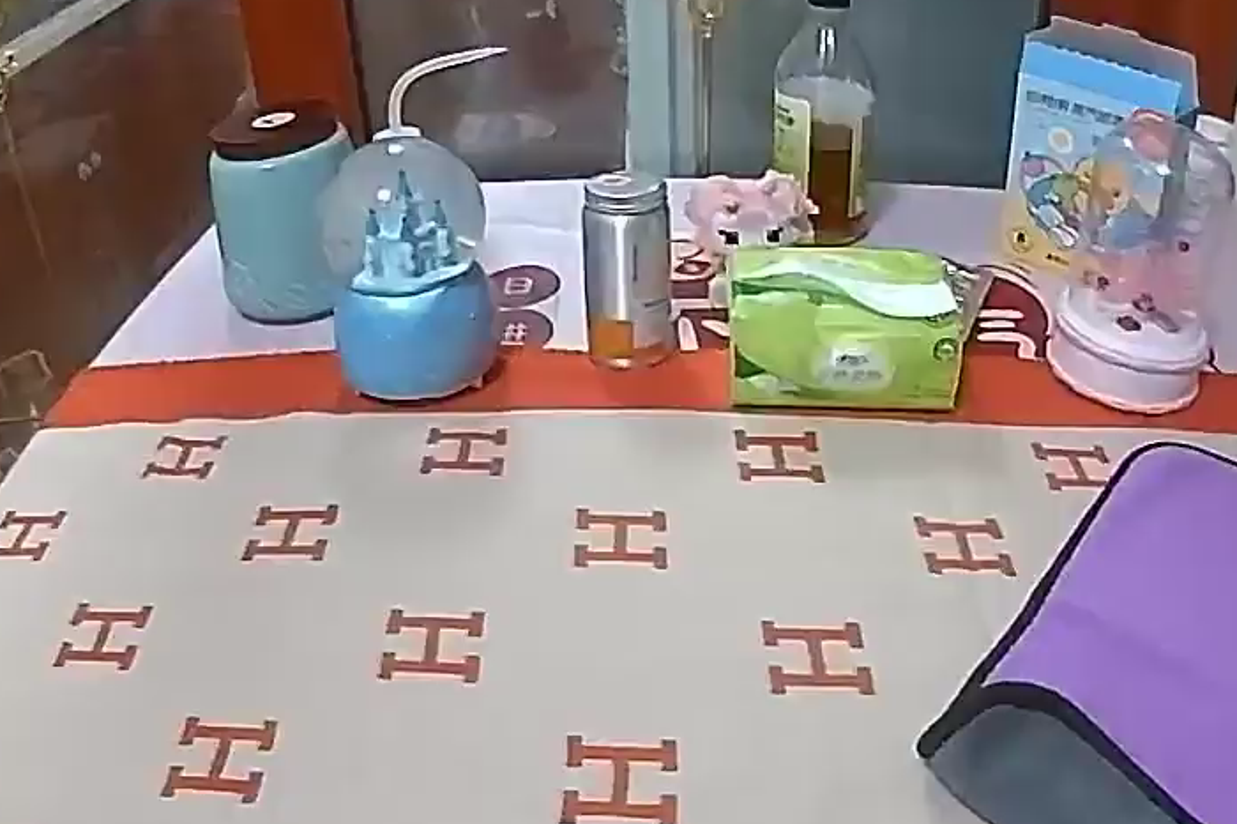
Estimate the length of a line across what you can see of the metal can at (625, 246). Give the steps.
Physical span ≈ 12.0 cm
Opposite edges: (620, 172), (633, 364)
Span in pixels = sqrt((633 - 620)^2 + (364 - 172)^2) = 192 px
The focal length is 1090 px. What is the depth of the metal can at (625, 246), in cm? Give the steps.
Depth = focal length * physical span / span in pixels = 1090 * 12.0 / 192 = 68.1 cm
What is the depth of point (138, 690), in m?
0.49
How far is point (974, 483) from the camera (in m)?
0.58
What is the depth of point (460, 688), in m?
0.48
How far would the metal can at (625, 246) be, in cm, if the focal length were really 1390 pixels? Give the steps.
Depth = focal length * physical span / span in pixels = 1390 * 12.0 / 192 = 86.9 cm
